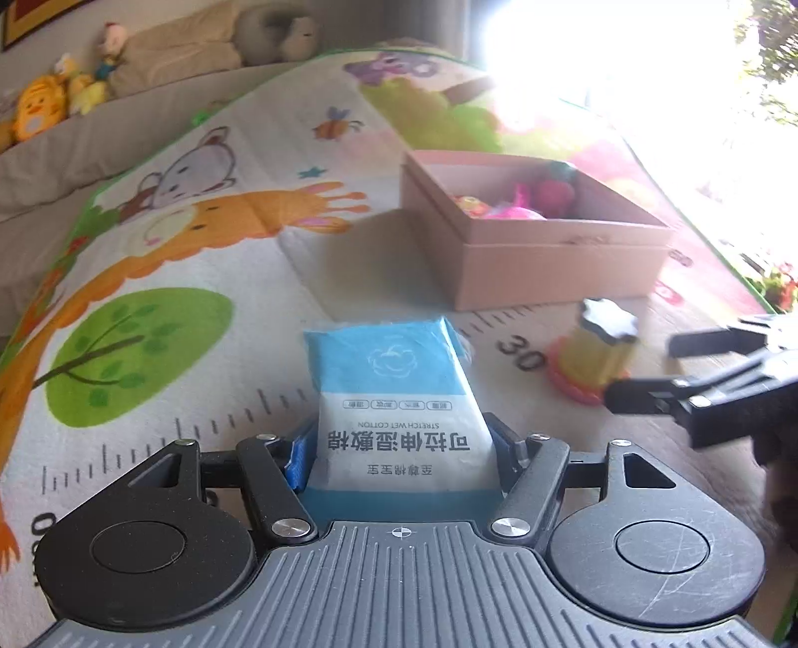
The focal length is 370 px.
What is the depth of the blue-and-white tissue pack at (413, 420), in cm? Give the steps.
Real span ≈ 5.0 cm
Edge pixels: (318, 423), (483, 419)
Apparent span = √((483 − 318)² + (423 − 419)²) = 165 px
Distance from the camera = focal length × real span ÷ apparent span = 370 × 5.0 ÷ 165 = 11.2 cm
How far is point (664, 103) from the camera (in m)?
1.46
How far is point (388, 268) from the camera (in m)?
0.29
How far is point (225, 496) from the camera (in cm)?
13.3
